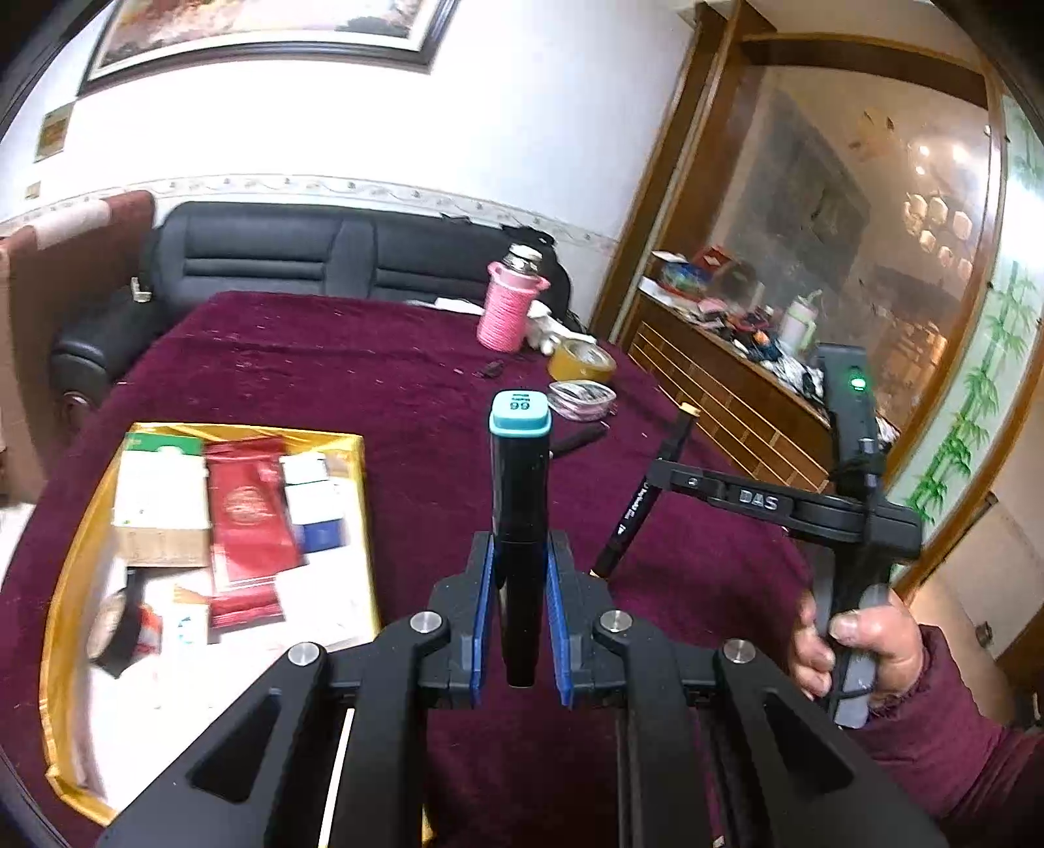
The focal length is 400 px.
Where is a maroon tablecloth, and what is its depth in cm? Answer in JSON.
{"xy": [417, 391], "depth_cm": 49.7}
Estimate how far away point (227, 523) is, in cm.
22.0
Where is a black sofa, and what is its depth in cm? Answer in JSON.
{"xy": [293, 255], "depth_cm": 120.3}
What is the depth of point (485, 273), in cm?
156.2
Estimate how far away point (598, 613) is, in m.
0.082
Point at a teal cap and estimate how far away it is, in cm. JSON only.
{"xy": [520, 414], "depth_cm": 9.0}
